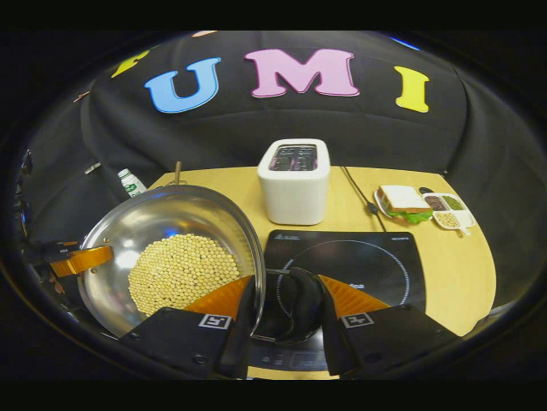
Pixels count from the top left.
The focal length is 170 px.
how much further is pixel (209, 129) than pixel (217, 327) from the cam
In centimeters, please. No need to be exact. Number only. 57
how much further is pixel (401, 152) than pixel (239, 286) from the cam
In centimeters, please. No need to be exact. Number only. 39
how much further is pixel (388, 111) than pixel (375, 228) from the cam
In centimeters, please. No need to be exact. Number only. 9
If you measured straight from pixel (217, 327) to pixel (401, 152) with a ruler, what would you get, in centimeters? No need to be exact. Number only. 77
Can you tell how far pixel (345, 159) is from the camera, in centimeters? No need to be exact. Number only. 60
